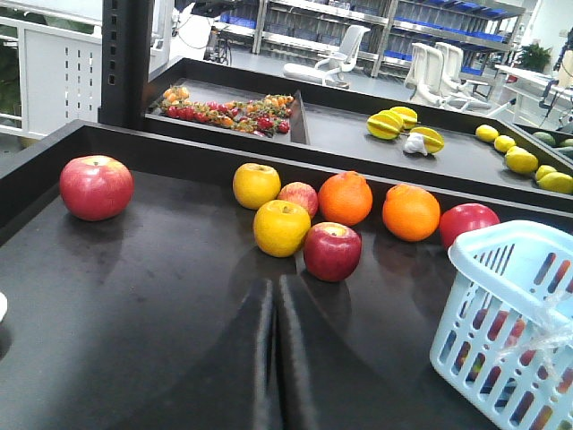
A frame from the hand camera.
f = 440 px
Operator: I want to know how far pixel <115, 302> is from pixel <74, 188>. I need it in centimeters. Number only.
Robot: 18
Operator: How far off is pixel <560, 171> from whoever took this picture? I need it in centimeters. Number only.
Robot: 121
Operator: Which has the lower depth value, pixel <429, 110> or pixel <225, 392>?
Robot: pixel <225, 392>
